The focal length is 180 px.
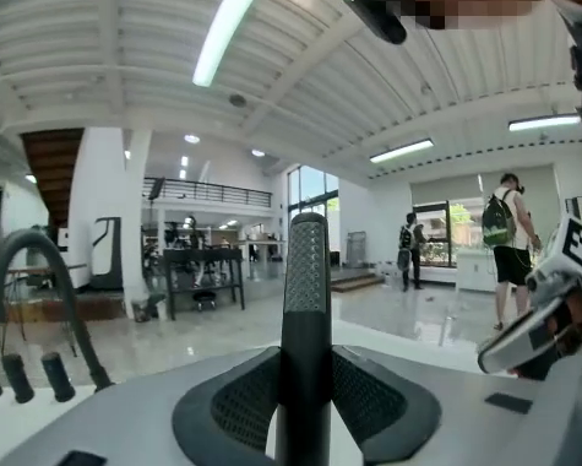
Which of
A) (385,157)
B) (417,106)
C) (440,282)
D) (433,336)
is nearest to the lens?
(433,336)

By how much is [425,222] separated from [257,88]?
4670mm

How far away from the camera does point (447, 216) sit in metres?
3.703

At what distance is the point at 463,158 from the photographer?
3.177m

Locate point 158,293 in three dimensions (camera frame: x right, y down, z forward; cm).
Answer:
(-176.9, 75.4, 209.9)

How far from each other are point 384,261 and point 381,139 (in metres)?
3.165

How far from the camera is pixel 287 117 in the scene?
278.2cm

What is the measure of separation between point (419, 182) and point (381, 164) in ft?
3.673

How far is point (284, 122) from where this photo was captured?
292.2 centimetres

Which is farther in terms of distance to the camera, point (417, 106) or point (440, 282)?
point (440, 282)

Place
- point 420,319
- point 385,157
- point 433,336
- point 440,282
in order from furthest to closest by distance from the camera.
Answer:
point 440,282, point 385,157, point 420,319, point 433,336

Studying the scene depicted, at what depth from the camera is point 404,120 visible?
8.316ft

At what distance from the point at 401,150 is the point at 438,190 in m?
2.069

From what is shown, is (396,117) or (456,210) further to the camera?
(456,210)

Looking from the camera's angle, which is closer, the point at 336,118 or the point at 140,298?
the point at 140,298

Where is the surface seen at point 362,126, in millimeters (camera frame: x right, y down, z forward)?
(1190, -1866, 2901)

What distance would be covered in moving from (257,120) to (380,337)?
120.38 inches

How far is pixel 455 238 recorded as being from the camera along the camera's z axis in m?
3.570

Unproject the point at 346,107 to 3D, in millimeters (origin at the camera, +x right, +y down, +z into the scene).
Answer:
(785, -1899, 2469)

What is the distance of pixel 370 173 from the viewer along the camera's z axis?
4864mm

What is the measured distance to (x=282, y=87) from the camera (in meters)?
2.026

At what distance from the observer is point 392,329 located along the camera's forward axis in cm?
166.4

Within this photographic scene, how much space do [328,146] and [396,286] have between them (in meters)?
3.397
